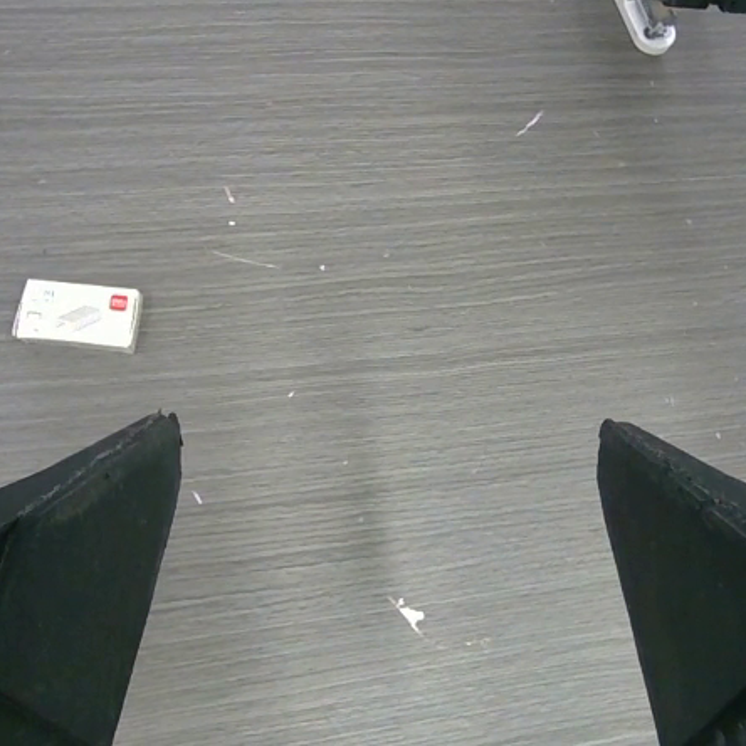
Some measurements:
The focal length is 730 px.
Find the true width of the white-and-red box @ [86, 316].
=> Approximately 31 mm
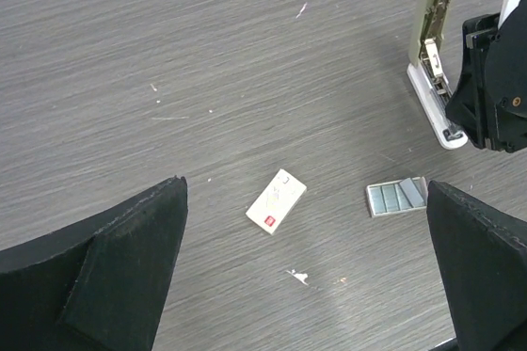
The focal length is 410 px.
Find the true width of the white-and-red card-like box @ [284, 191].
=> Approximately 31 mm
